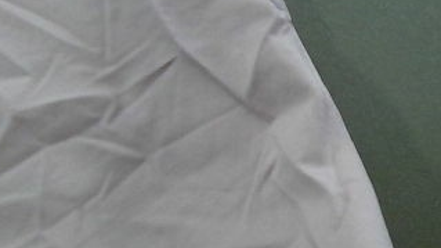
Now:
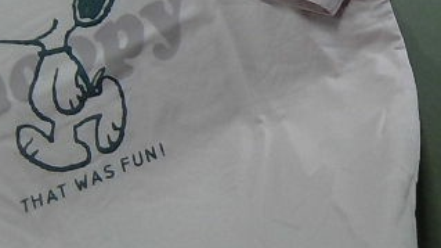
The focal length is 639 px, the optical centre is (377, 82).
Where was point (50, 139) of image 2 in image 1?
out of view
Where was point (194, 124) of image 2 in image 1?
out of view
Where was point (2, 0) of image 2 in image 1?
out of view
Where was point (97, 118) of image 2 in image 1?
out of view
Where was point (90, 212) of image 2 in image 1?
out of view
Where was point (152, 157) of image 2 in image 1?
out of view
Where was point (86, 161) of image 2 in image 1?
out of view
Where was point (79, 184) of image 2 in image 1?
out of view
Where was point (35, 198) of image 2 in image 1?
out of view
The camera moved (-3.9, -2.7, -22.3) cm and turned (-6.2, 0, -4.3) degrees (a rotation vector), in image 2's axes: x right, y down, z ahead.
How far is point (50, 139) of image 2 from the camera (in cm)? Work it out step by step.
Same point in image 1: out of view, so can't triangulate
Depth ~ 46.0 cm
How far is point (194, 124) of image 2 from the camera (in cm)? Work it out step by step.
Same point in image 1: out of view, so can't triangulate
Depth ~ 45.2 cm
